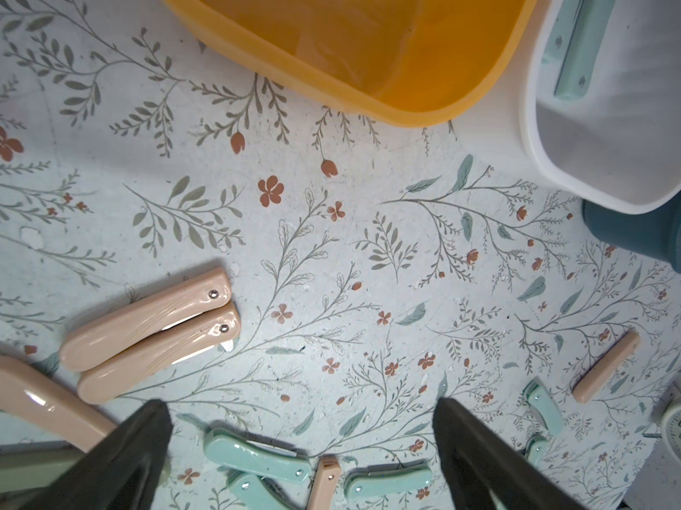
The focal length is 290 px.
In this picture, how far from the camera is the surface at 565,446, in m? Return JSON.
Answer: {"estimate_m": 0.406}
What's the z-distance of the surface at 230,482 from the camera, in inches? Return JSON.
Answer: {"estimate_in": 8.6}
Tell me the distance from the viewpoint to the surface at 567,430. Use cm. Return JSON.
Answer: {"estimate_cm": 39.3}
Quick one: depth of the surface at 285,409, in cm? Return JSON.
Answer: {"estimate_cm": 22.3}
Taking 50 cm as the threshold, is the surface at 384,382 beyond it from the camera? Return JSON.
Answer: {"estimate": false}
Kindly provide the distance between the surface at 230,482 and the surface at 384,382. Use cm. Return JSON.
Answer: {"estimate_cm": 14.4}
